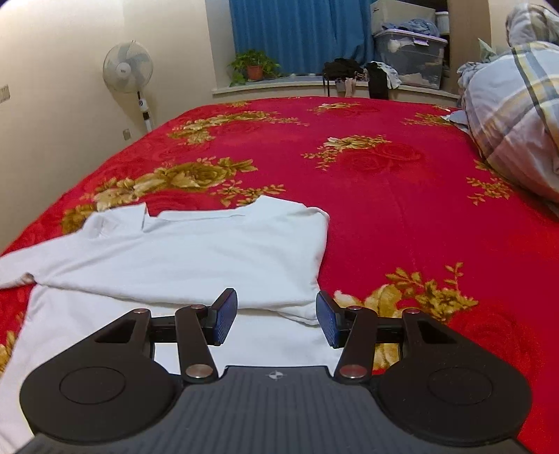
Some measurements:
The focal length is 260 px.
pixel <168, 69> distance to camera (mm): 1696
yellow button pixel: can't see any yellow button
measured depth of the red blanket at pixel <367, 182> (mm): 511
